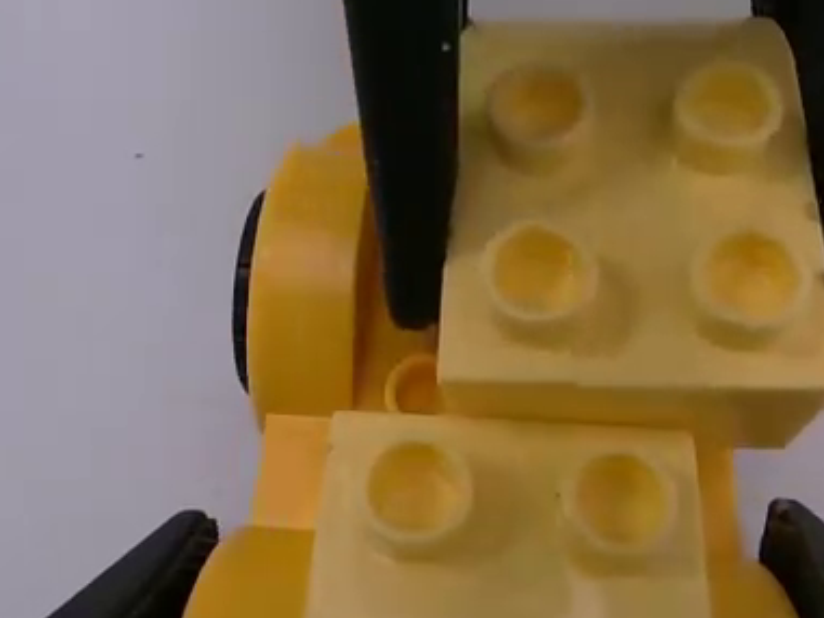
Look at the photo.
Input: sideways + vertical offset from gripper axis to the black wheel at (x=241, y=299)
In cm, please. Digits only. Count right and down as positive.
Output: (-2.6, -2.9)
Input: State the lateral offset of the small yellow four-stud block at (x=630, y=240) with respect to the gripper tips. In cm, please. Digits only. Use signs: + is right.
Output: 1.2
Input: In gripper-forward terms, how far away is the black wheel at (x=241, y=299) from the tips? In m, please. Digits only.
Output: 0.008
